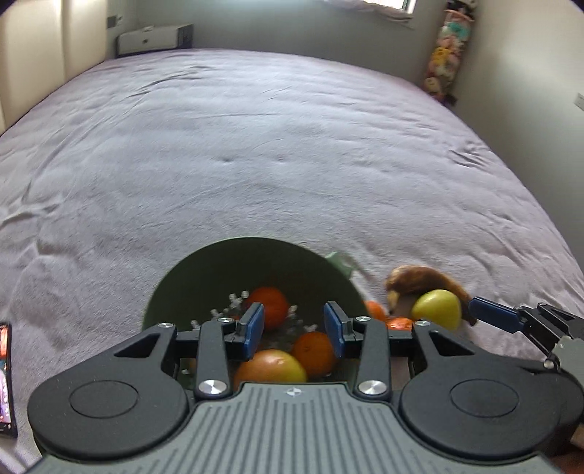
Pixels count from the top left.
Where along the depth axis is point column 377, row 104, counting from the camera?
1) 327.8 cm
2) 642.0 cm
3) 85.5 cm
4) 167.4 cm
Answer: 3
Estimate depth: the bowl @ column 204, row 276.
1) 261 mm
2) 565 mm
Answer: 1
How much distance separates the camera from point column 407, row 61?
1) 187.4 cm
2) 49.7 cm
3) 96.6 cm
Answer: 1
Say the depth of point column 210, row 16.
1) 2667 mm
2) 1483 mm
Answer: 2
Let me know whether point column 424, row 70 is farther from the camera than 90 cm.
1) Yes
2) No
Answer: 1
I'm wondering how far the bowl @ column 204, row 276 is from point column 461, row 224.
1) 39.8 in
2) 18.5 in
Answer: 2
